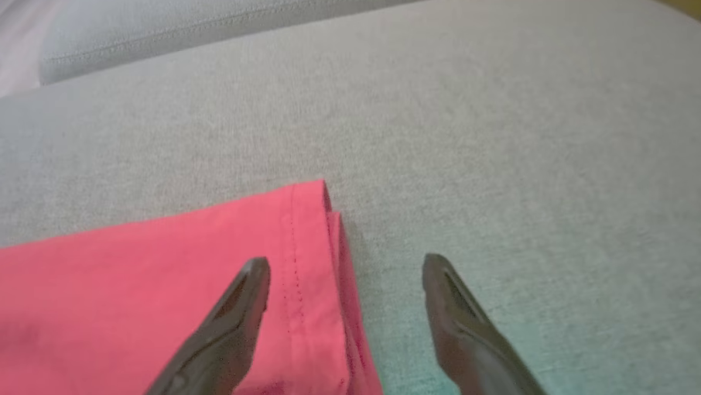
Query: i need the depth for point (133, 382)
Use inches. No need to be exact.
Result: The depth is 4 inches.
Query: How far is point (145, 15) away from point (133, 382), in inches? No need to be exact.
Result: It comes to 19 inches.
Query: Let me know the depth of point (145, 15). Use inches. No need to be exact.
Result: The depth is 18 inches.
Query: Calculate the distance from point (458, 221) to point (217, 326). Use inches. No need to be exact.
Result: Somewhere around 4 inches.
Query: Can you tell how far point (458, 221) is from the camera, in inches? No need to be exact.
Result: I'd say 6 inches.
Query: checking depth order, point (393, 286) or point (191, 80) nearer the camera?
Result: Point (393, 286), I think.
